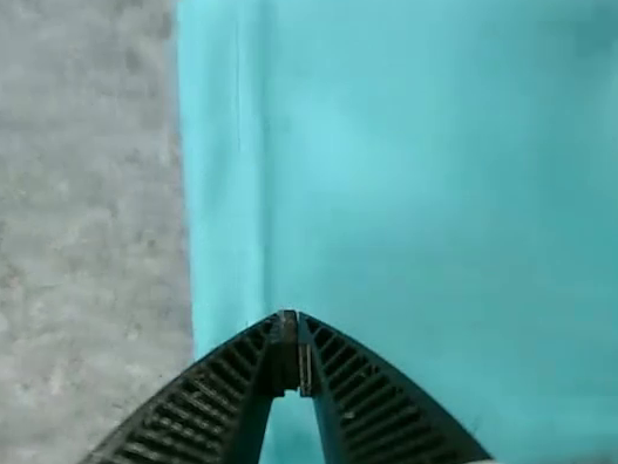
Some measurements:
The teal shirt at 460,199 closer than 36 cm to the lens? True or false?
True
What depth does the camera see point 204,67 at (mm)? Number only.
149
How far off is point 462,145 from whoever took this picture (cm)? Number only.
14.5
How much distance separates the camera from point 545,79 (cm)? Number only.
14.4
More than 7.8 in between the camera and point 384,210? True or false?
False
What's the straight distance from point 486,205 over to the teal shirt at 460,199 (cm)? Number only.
0.7
